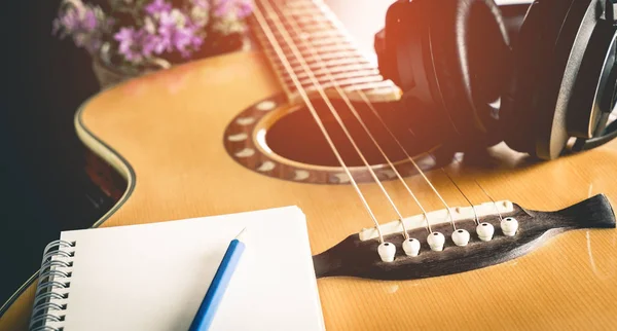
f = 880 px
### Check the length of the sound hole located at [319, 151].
Maybe 0.101 m.

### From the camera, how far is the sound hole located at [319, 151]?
I'd estimate 0.504 m.

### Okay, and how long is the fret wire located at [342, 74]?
I'd say 0.058 m.

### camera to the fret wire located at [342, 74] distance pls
Its depth is about 0.546 m.

